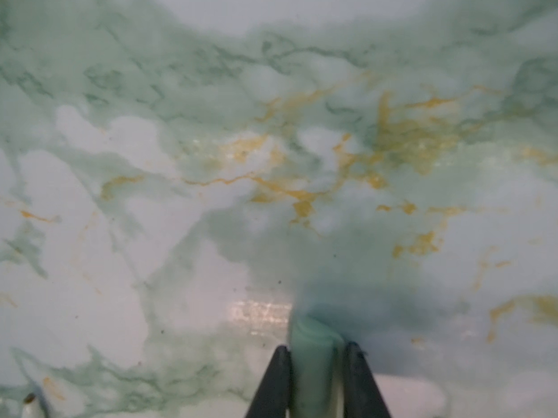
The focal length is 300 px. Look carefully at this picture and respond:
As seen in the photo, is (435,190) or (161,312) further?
(161,312)

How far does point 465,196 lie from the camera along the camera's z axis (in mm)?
74

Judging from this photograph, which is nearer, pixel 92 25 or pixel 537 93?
pixel 537 93

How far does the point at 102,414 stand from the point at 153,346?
1.76 inches

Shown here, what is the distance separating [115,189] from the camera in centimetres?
10.6

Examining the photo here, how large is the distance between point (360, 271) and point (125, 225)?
0.080 metres

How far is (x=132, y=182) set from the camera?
0.339 ft

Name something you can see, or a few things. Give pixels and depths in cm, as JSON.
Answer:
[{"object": "stubby pale green cap", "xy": [313, 394], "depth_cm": 8.8}]

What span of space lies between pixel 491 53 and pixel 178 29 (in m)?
0.082

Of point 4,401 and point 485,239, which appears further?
point 4,401

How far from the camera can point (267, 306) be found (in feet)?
0.332

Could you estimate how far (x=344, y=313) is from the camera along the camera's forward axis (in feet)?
0.308

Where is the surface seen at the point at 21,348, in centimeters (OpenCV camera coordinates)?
(-10.5, 5.3, 14.1)

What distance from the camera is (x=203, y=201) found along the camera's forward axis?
98 millimetres

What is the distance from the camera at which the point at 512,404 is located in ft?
0.283

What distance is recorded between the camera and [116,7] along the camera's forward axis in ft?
0.291

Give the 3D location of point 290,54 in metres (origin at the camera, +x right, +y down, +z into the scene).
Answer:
(0.003, -0.039, 0.078)
